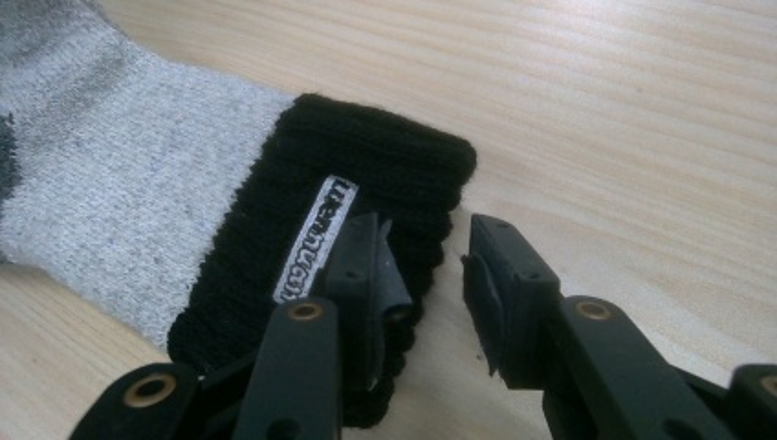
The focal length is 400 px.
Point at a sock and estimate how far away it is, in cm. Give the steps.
Position in the image: (176, 162)
Opposite edges: (148, 335), (241, 80)
Size in the image = √((241 − 148)² + (335 − 80)²) = 271 px
True size ≈ 10.9 cm
Depth = focal length × true size ÷ size in the image = 400 × 10.9 ÷ 271 = 16.1 cm
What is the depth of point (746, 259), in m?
0.119
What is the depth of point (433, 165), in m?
0.121
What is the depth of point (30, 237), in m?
0.159
